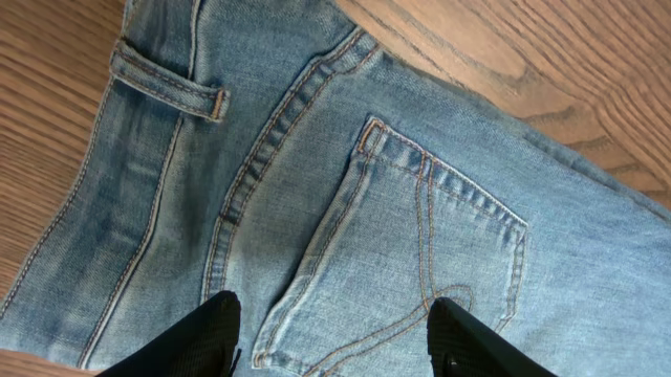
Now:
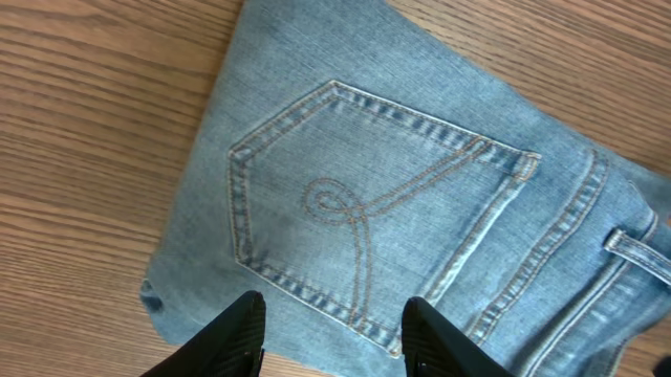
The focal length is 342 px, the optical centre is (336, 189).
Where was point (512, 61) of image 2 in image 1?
out of view
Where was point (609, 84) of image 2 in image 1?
out of view
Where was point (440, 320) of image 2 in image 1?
on the gripper
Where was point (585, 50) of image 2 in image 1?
out of view
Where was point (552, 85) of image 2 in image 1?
out of view
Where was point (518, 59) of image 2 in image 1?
out of view
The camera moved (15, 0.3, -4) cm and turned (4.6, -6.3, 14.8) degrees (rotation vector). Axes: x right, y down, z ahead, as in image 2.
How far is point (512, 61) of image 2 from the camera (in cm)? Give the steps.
In image 1: out of view, so can't triangulate
Depth by eye: about 21.8 cm
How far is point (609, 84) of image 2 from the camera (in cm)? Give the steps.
In image 1: out of view, so can't triangulate
Depth by eye: about 22.9 cm
